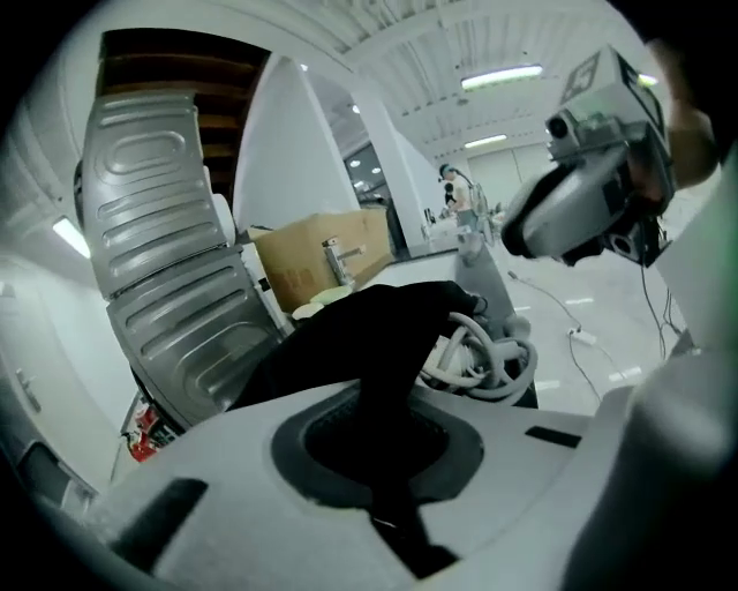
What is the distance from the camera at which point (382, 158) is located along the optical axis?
1.596 metres

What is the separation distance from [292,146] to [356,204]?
2.512ft

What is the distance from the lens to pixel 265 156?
1224mm

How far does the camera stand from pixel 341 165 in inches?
42.09

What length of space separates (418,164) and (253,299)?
4.409 meters

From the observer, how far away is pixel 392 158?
1552 mm

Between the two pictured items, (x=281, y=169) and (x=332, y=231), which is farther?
(x=281, y=169)

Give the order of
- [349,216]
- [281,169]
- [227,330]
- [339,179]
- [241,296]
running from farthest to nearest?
[281,169] > [339,179] > [349,216] > [241,296] > [227,330]

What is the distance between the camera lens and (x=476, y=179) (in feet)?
14.495

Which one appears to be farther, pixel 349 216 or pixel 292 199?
pixel 292 199

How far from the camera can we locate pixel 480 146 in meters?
3.792

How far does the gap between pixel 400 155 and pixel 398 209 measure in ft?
1.905

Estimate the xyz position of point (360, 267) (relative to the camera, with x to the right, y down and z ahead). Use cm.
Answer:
(-4.3, -11.9, 76.6)

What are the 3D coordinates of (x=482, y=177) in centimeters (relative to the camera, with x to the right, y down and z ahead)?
(354.2, -367.2, 428.6)

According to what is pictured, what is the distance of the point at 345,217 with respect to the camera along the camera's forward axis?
68.4 centimetres

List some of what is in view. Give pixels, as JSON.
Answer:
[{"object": "black bag", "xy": [381, 335]}]

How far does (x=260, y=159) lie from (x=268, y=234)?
130.9 centimetres

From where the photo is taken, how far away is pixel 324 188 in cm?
114.3
